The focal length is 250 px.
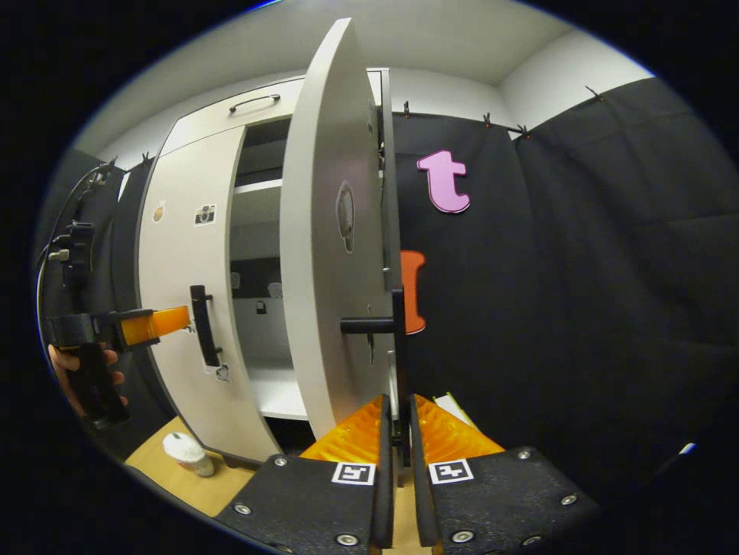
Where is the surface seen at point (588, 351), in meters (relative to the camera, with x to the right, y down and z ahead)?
(0.745, 0.286, 0.557)

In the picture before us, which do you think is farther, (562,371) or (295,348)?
(562,371)

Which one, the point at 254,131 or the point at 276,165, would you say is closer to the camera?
the point at 254,131

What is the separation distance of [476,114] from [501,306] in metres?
1.086

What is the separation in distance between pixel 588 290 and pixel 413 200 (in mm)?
740

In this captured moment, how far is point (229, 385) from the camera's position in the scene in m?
0.368

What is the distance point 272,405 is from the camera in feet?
1.384

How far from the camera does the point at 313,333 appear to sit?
109 millimetres

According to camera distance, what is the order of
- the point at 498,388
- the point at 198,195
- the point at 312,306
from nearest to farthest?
the point at 312,306 < the point at 198,195 < the point at 498,388

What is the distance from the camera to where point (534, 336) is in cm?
79.4

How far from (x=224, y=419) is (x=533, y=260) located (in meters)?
1.138

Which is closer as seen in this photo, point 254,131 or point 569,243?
point 254,131

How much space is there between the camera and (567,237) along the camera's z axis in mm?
674

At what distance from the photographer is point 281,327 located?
26.82 inches

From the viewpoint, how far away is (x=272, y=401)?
0.440 meters

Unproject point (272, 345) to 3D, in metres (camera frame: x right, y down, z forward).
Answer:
(-0.298, 0.231, 0.682)

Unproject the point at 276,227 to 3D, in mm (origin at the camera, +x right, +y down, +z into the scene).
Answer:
(-276, -168, 678)

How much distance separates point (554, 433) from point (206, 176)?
1423mm

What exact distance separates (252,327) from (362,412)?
2.225 ft

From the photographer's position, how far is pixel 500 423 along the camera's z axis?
0.787 metres

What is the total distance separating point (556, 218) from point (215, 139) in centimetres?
109.4

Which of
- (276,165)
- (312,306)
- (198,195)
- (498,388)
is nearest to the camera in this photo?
(312,306)

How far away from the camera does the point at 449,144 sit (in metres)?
0.863
